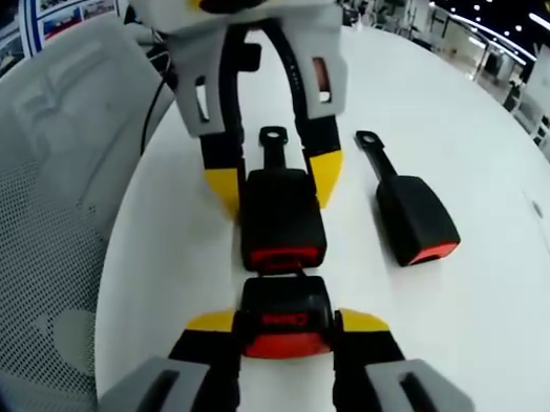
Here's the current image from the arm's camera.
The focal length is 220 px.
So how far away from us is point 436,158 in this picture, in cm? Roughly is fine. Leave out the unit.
22
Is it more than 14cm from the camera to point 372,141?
Yes.
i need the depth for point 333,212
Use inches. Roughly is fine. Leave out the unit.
7
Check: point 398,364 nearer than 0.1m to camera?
Yes.
